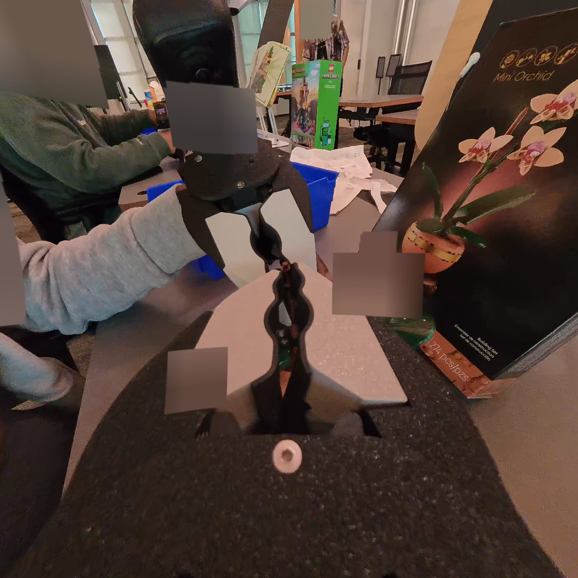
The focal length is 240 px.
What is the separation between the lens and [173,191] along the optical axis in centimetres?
24.8

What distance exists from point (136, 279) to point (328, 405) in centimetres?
29.5

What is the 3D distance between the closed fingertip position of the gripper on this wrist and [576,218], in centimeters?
18.9

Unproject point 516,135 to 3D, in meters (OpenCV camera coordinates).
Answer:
(0.176, -0.118, 0.188)

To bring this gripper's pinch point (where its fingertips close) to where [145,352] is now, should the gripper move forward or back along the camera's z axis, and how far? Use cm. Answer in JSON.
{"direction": "forward", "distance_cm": 14.4}

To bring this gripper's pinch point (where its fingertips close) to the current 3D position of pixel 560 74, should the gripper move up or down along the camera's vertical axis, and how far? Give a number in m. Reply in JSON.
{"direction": "up", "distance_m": 0.140}

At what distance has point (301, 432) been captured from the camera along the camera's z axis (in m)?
0.207

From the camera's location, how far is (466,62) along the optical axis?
0.286 metres

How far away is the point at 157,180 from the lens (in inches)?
31.21

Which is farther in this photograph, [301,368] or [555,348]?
[555,348]

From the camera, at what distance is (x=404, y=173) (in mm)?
2307

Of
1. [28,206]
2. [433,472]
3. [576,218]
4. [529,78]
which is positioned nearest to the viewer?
[433,472]

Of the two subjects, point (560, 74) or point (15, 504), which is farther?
point (15, 504)

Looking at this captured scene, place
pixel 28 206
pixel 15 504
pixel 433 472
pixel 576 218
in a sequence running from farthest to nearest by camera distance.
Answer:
pixel 28 206, pixel 15 504, pixel 576 218, pixel 433 472

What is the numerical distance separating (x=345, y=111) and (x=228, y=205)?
290.3 centimetres

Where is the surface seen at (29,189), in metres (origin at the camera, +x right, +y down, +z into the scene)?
(-0.829, -0.319, 0.775)

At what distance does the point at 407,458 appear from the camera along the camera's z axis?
49 mm

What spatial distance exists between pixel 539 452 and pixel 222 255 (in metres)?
0.287

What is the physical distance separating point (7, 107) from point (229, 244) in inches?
33.07

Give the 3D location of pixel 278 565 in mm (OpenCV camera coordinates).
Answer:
(-2, 42, 37)

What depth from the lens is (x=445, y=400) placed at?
0.209 feet

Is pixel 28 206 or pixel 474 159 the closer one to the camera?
pixel 474 159

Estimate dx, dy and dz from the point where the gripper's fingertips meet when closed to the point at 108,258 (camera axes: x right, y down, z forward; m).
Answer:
(-0.202, -0.024, 0.130)

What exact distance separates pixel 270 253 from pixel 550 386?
0.956ft

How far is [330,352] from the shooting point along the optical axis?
7.7 cm

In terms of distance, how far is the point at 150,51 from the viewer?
110mm

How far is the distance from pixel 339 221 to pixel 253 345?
48.2cm
